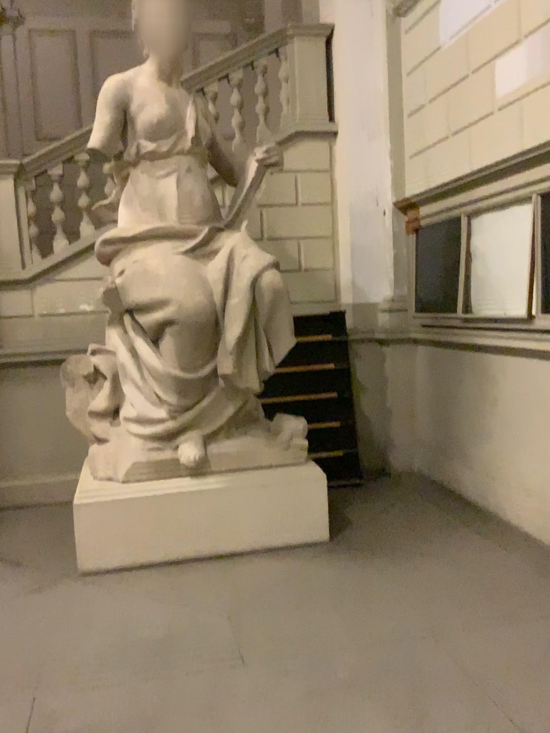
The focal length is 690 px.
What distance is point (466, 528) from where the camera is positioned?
4791 millimetres

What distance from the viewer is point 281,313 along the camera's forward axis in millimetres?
4232

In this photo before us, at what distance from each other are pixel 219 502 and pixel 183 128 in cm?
241

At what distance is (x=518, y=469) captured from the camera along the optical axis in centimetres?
456

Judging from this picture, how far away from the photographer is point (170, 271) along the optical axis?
13.5 ft

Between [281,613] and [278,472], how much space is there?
3.43 feet

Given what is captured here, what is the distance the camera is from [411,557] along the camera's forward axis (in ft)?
14.0

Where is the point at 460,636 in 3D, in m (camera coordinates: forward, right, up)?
(3.27, 0.87, -1.27)

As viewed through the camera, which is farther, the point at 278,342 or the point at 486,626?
the point at 278,342

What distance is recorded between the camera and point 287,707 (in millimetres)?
2750

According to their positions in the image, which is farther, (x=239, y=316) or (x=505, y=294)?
(x=505, y=294)

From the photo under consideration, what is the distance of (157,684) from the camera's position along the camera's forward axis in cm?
296

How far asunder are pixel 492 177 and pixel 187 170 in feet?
6.54

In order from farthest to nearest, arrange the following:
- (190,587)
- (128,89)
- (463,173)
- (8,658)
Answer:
(463,173), (128,89), (190,587), (8,658)

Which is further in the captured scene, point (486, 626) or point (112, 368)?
point (112, 368)

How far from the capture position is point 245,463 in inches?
176

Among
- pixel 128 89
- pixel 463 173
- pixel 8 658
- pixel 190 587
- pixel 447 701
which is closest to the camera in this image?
pixel 447 701

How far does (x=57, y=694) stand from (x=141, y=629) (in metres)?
0.62

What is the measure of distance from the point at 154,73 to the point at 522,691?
4017 mm

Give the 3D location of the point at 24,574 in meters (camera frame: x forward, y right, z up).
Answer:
(4.33, -1.56, -1.29)

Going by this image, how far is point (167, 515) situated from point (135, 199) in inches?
79.2

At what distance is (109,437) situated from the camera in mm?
4556

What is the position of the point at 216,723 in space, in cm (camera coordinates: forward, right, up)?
(266, -22, -137)
